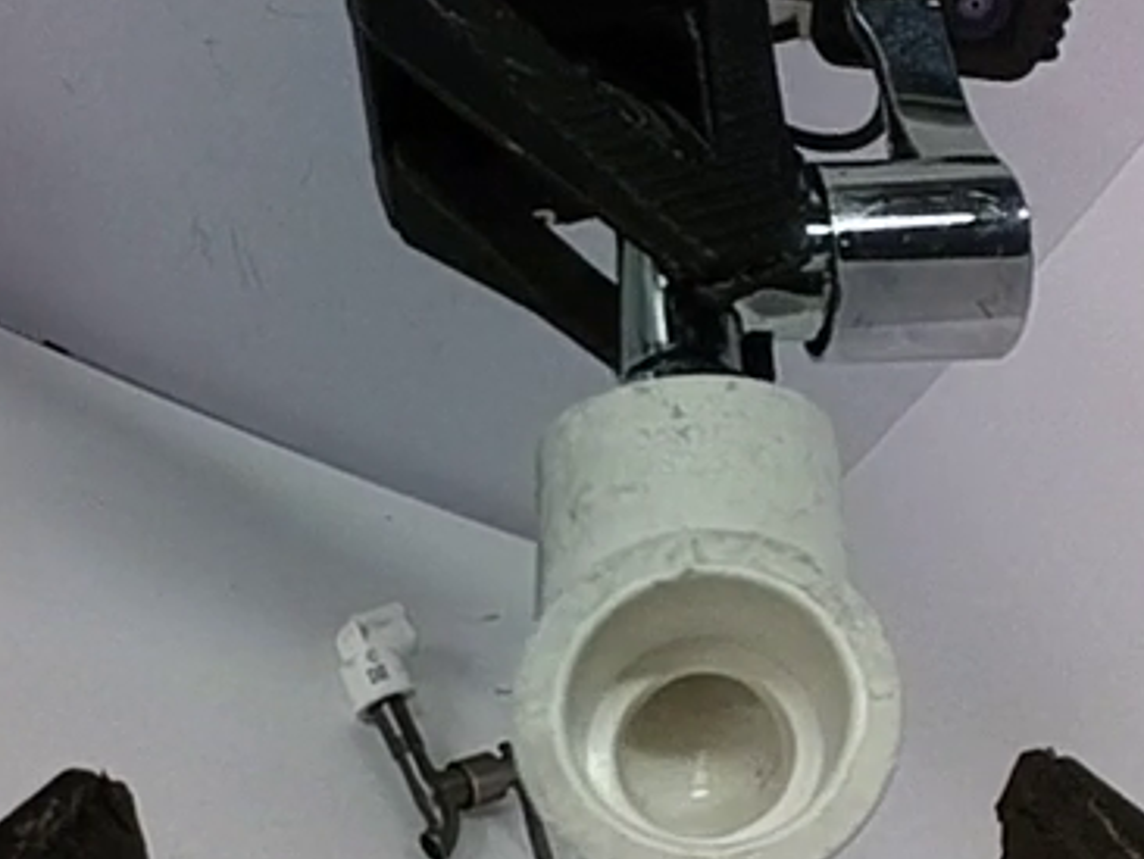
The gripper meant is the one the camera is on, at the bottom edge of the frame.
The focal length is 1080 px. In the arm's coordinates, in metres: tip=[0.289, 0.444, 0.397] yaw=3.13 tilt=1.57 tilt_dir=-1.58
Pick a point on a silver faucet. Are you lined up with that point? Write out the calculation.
Silver faucet: at (917, 220)
Where the gripper would land if lowered straight down: (586, 839)
Offset right in the picture ~ 0.017 m
Offset up in the picture ~ 0.066 m
Picture right, in the arm's axes = (cos(yaw), sin(yaw)) = (cos(3.13), sin(3.13)) = (-1.000, 0.012)
Picture up, in the arm's axes = (-sin(yaw), cos(yaw)) = (-0.012, -1.000)
Move = offset right * picture right + offset up * picture up = 0.017 * (-1.000, 0.012) + 0.066 * (-0.012, -1.000) = (-0.018, -0.066) m
Goal = tip + move = (0.289, 0.444) + (-0.018, -0.066) = (0.271, 0.378) m
Distance to move = sqrt((-0.018)**2 + (-0.066)**2) = 0.068 m
Lined up (within 0.02 m)? 0.068 >= 0.02, so no
